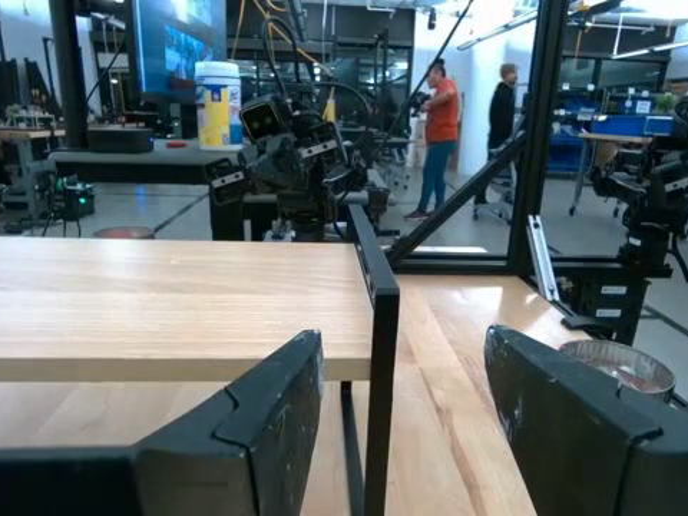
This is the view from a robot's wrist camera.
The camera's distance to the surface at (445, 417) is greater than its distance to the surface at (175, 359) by 20 cm.
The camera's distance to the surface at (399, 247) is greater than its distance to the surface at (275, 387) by 70 cm.
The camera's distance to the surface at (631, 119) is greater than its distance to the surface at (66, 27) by 334 cm.
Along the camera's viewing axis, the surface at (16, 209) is 381 cm out.
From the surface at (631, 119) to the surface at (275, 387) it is 533 cm.
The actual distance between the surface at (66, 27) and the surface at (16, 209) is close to 343 cm.
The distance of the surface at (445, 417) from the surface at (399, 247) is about 40 cm.
